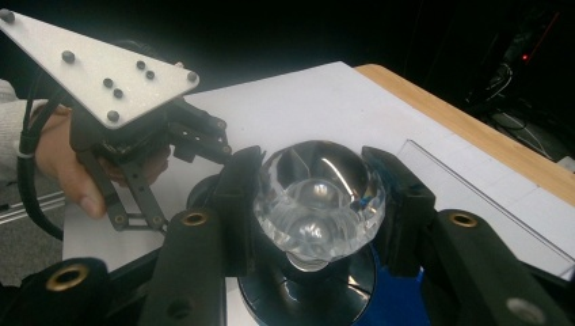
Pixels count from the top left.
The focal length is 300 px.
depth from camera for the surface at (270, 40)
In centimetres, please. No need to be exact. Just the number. 92
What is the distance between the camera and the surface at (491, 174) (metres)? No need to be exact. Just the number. 0.37
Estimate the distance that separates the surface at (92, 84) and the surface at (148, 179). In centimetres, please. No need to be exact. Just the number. 10
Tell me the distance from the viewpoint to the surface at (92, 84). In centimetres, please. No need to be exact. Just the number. 15
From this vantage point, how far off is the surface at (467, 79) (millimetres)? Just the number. 1424
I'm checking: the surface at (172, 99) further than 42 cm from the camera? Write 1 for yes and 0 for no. 0
